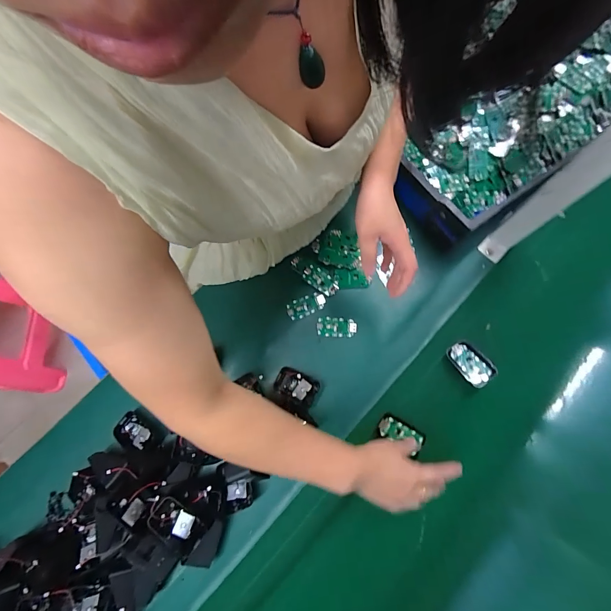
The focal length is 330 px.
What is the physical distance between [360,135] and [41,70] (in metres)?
0.21

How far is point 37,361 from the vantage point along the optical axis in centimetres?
118.3

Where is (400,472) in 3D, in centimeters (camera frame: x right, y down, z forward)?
(11.5, 20.1, 40.0)

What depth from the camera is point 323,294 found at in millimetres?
567

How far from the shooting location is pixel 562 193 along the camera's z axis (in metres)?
0.45

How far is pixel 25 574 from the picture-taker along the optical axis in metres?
0.45

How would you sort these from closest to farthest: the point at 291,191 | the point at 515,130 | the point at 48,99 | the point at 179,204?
the point at 48,99 → the point at 179,204 → the point at 291,191 → the point at 515,130

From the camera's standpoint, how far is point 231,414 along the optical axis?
32.6 centimetres

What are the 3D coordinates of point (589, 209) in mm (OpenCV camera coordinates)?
(601, -203, 706)

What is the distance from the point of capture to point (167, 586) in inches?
18.50

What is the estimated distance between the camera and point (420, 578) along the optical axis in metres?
0.53

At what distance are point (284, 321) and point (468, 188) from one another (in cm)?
39.6

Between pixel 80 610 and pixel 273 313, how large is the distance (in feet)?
1.53

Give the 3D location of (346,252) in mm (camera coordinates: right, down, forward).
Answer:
(72, -92, 583)

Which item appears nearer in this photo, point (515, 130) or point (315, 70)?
point (315, 70)

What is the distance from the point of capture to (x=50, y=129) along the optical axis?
0.15 m

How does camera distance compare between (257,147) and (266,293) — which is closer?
(257,147)

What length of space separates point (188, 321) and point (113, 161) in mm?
144

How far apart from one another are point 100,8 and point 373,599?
714 millimetres

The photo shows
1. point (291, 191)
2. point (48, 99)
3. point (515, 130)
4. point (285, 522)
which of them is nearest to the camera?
point (48, 99)

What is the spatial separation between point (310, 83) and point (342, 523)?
1.942 feet

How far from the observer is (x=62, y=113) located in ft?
0.48

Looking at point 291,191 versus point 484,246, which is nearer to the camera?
point 291,191
